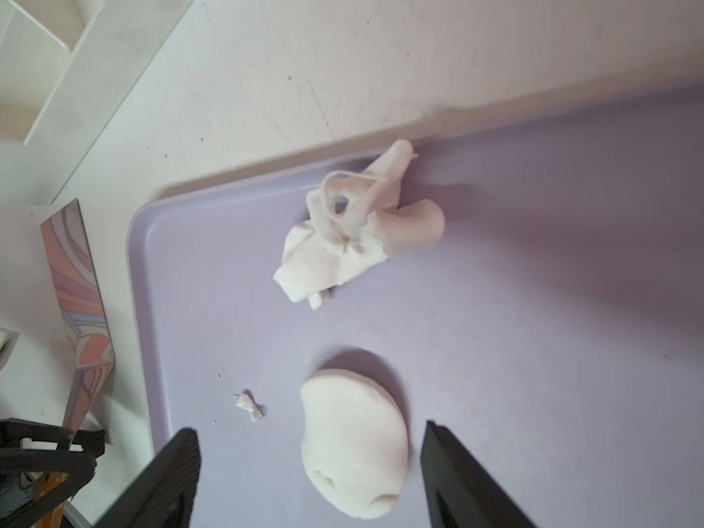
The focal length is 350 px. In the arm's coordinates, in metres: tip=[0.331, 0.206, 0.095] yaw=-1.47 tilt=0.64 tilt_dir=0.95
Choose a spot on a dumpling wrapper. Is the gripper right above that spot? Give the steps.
Dumpling wrapper: pixel (355, 443)
Where the gripper would land: (402, 354)
Error right in the picture ≈ -0.023 m
Error up in the picture ≈ -0.048 m
Picture right, in the arm's axes = (cos(yaw), sin(yaw)) = (cos(-1.47), sin(-1.47)) = (0.101, -0.995)
Picture up, in the arm's axes = (-sin(yaw), cos(yaw)) = (0.995, 0.101)
Move = error right × picture right + error up × picture up = -0.023 × (0.101, -0.995) + (-0.048) × (0.995, 0.101) = (-0.050, 0.018) m
New position = tip + move = (0.331, 0.206) + (-0.050, 0.018) = (0.281, 0.224) m
Distance to move = √((-0.050)² + 0.018²) = 0.053 m
Lined up (within 0.02 m)? 0.053 ≥ 0.02, so no
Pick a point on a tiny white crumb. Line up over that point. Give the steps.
Tiny white crumb: pixel (248, 407)
Where the gripper would land: (402, 354)
Error right in the picture ≈ -0.095 m
Error up in the picture ≈ -0.048 m
Picture right, in the arm's axes = (cos(yaw), sin(yaw)) = (cos(-1.47), sin(-1.47)) = (0.101, -0.995)
Picture up, in the arm's axes = (-sin(yaw), cos(yaw)) = (0.995, 0.101)
Move = error right × picture right + error up × picture up = -0.095 × (0.101, -0.995) + (-0.048) × (0.995, 0.101) = (-0.057, 0.090) m
New position = tip + move = (0.331, 0.206) + (-0.057, 0.090) = (0.274, 0.296) m
Distance to move = √((-0.057)² + 0.090²) = 0.107 m
Lined up before the move (within 0.02 m)? 0.107 ≥ 0.02, so no
